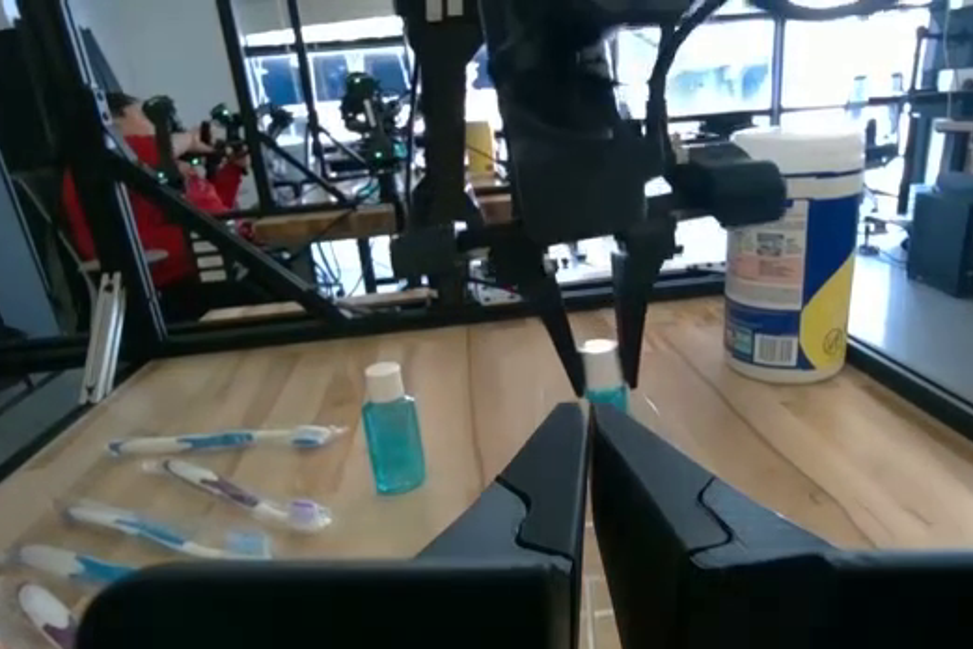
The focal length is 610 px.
### Which way should I push the white-capped blue bottle @ 388,409 to get it farther from the white cap @ 601,351: right or left, from the camera's view?
left

### After a horizontal flip of the image, would the white cap @ 601,351 sit on the left side of the white-capped blue bottle @ 388,409?
yes

